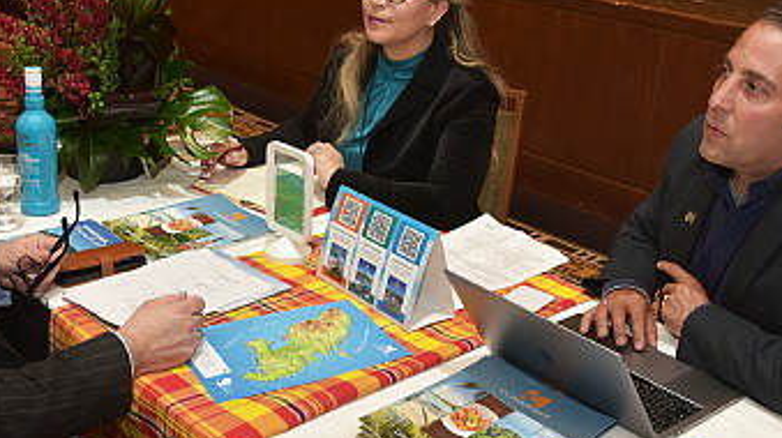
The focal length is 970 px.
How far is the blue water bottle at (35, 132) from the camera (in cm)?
204.7
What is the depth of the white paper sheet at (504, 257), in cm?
196.4
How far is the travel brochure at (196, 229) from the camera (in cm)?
204.1
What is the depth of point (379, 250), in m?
1.692
